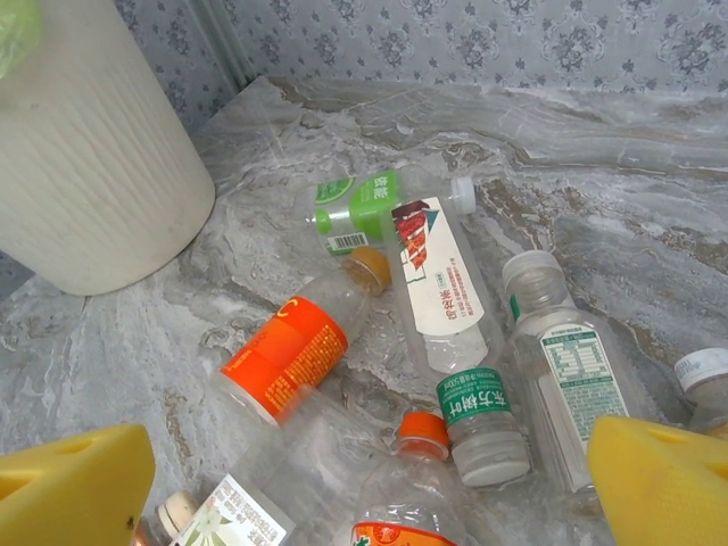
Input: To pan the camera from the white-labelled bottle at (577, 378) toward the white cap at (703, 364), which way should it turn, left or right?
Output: Right
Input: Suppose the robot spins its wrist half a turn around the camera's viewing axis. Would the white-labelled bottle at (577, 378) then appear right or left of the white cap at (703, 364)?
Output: Right
